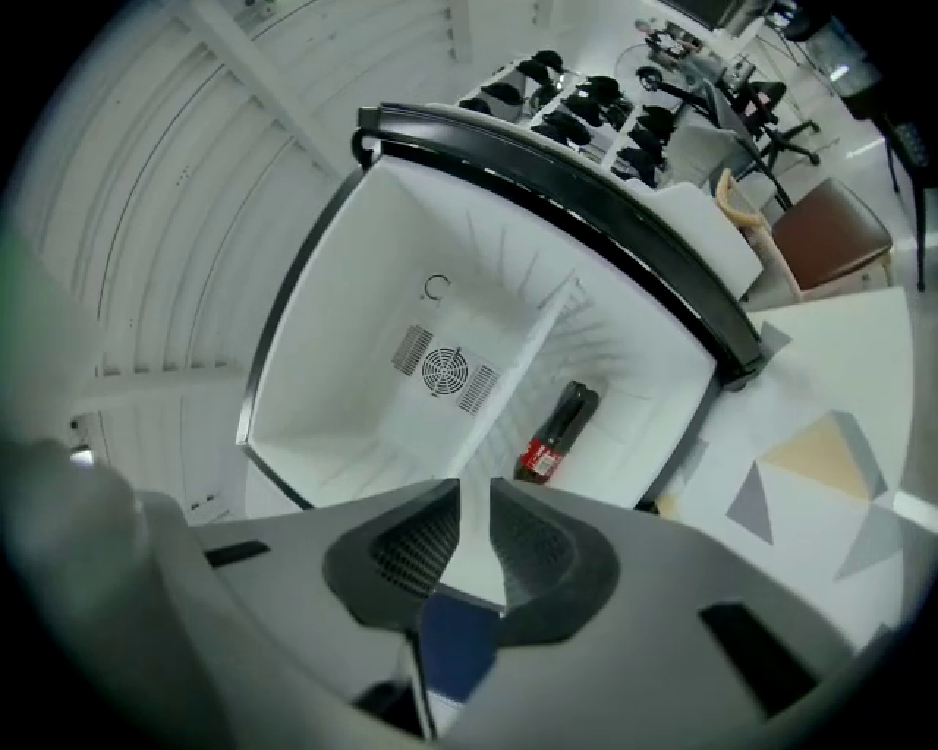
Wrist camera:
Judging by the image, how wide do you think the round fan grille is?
77 mm
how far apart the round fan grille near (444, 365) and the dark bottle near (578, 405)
230 mm
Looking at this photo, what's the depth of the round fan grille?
378 mm
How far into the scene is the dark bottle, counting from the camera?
331 mm
